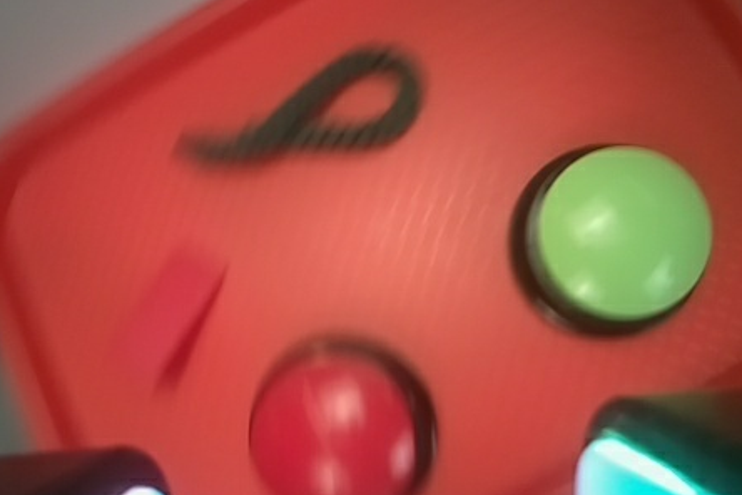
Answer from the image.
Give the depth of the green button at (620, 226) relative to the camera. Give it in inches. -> roughly 9.0in
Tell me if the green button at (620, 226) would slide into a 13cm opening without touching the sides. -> yes
